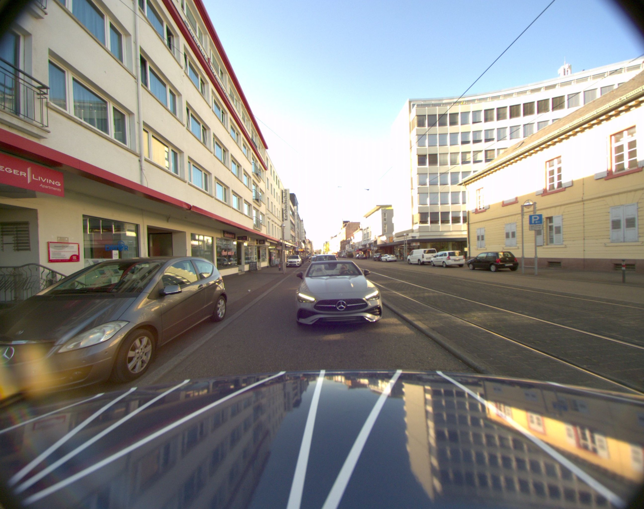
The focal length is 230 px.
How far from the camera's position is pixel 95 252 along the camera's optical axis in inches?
330

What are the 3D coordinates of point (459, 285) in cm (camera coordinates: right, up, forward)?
(628, -131, 1045)

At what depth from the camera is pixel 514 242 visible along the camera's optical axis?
19.0 meters

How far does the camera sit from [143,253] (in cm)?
846

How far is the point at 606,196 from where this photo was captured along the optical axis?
12872mm

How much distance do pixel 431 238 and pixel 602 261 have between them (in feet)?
75.3

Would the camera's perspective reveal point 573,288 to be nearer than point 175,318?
No

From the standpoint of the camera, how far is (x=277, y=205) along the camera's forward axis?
123ft

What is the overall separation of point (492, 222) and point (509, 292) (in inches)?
649

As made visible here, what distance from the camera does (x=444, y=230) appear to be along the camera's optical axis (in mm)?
37129

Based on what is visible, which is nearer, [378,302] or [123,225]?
[378,302]

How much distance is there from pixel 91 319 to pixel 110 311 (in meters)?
0.20

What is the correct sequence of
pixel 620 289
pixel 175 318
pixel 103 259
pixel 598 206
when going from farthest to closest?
pixel 598 206, pixel 620 289, pixel 103 259, pixel 175 318

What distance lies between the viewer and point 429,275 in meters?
15.1

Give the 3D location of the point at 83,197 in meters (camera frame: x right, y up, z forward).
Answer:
(-6.43, 1.58, 6.07)

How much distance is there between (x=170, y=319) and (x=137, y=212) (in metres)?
6.87

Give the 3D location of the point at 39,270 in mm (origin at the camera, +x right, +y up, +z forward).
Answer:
(-6604, -319, 5271)

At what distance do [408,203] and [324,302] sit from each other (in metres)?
40.7

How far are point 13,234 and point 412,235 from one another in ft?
123

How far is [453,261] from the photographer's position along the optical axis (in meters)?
21.3

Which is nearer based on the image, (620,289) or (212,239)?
(620,289)

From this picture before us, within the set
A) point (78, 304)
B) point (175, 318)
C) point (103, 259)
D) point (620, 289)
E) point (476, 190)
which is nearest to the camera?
point (78, 304)

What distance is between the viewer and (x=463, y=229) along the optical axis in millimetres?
36967
